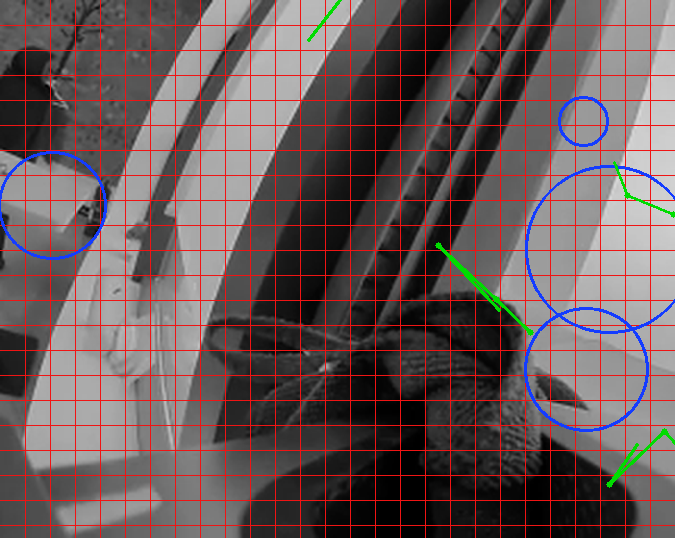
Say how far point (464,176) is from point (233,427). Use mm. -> 195 mm
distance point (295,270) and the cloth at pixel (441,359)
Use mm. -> 122 mm
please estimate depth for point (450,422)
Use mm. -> 73 mm
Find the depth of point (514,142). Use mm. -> 160 mm
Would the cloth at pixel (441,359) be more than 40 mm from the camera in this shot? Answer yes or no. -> Yes
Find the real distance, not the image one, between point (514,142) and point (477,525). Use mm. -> 173 mm
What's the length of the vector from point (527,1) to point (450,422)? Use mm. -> 211 mm
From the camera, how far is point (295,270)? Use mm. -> 191 mm
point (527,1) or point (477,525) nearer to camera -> Point (477,525)
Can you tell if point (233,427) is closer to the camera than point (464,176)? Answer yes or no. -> No
